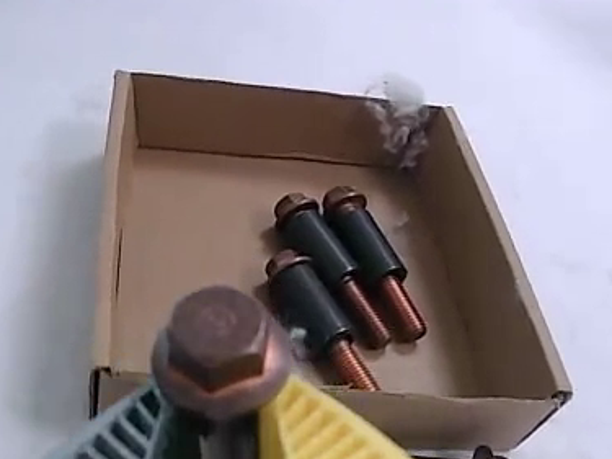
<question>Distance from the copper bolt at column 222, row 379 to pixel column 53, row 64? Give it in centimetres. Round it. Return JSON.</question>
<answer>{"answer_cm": 32}</answer>
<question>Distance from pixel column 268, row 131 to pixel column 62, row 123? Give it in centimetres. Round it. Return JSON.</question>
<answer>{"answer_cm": 10}</answer>
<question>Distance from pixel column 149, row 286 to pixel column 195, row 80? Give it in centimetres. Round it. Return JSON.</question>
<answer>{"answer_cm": 10}</answer>
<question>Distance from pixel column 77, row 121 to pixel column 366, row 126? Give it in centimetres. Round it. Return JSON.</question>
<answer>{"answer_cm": 14}</answer>
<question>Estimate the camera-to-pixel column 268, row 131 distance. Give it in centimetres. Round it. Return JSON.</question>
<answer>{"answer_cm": 36}</answer>
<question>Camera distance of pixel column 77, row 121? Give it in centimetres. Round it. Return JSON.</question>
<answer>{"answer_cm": 36}</answer>
